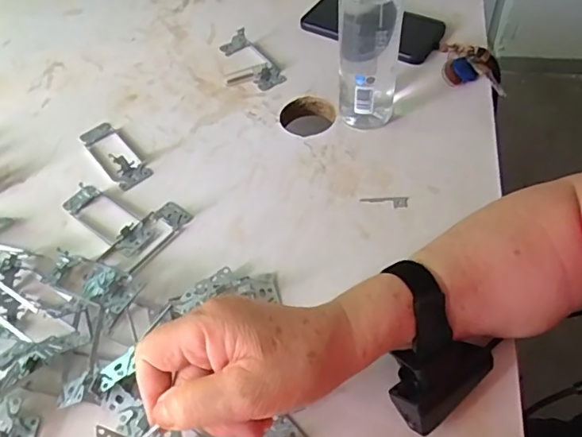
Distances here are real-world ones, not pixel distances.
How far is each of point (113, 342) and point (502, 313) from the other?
0.980 ft

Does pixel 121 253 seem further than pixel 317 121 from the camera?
No

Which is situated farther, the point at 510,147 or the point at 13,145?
the point at 510,147

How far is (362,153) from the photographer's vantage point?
494mm

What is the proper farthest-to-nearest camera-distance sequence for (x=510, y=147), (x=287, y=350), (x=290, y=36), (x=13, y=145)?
(x=510, y=147) → (x=290, y=36) → (x=13, y=145) → (x=287, y=350)

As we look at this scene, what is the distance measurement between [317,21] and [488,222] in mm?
365

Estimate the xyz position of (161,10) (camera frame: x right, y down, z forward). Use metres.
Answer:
(-0.175, -0.280, 0.682)

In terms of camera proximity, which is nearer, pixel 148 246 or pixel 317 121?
pixel 148 246

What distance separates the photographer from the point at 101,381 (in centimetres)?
36.9

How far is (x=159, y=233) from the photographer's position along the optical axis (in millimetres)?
469

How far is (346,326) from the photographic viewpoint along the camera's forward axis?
0.297 meters

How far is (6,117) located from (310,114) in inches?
13.80

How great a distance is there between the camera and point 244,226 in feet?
1.525

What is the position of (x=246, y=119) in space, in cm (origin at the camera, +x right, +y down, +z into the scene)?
(-4.8, -10.7, 54.6)

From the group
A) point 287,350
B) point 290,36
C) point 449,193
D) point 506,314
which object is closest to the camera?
point 287,350

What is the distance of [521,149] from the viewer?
1457mm

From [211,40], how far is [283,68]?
111 millimetres

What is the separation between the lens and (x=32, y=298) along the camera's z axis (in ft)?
1.437

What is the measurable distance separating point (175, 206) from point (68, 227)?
0.104 meters

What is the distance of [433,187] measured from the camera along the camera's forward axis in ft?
1.548

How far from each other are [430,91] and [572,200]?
218 mm

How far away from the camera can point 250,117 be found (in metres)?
0.546

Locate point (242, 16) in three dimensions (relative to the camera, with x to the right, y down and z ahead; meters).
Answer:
(-0.063, -0.262, 0.655)
